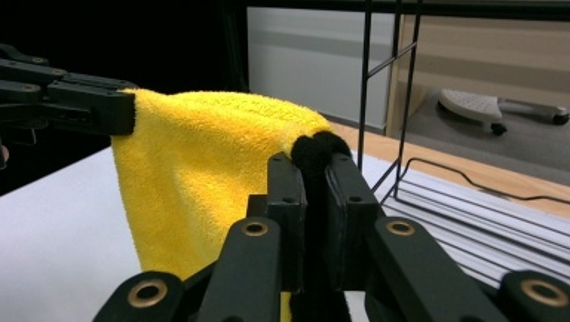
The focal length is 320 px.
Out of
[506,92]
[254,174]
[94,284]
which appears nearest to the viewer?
[254,174]

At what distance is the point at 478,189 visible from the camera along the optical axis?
16.95 inches

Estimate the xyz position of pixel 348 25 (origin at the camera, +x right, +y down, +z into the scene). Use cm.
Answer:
(29.1, -62.6, 148.5)

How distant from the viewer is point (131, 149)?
0.173 m

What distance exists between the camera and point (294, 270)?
7.5 cm

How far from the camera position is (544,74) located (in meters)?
1.161

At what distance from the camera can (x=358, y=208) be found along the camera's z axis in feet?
0.228

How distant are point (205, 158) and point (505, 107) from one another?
2126 millimetres

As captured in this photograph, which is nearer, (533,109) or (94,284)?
(94,284)

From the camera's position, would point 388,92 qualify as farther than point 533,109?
No

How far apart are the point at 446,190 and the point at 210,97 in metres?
0.358

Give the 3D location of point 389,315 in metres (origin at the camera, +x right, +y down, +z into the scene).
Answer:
(0.020, 0.030, 0.064)

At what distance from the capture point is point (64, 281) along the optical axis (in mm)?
333

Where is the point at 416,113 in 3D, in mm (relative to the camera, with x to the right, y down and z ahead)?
(772, -281, 1906)

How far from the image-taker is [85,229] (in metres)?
0.397

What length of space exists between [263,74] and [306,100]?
0.325m

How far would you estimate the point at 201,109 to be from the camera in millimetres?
146

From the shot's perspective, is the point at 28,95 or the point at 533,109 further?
the point at 533,109

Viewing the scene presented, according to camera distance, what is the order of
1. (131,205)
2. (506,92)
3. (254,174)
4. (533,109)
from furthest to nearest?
(533,109) → (506,92) → (131,205) → (254,174)

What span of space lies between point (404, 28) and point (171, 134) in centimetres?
137.9

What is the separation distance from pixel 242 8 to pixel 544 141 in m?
1.607

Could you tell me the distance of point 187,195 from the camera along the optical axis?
0.505 feet

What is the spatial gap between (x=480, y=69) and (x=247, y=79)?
4.008 feet
